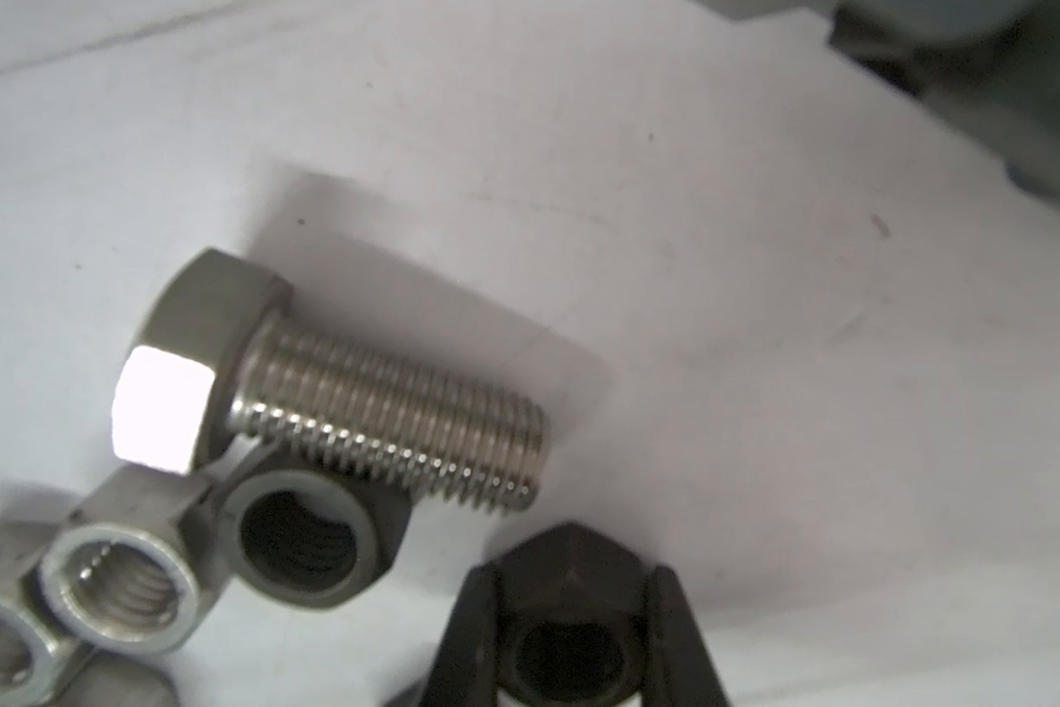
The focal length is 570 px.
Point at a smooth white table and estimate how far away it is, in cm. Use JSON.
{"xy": [828, 367], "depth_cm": 8.4}
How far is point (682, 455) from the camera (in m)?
0.09
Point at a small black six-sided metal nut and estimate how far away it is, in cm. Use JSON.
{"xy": [569, 645], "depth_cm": 9.0}
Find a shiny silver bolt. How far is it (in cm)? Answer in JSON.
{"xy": [378, 401], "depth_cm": 6.7}
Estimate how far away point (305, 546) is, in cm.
8.3
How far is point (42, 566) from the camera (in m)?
0.08
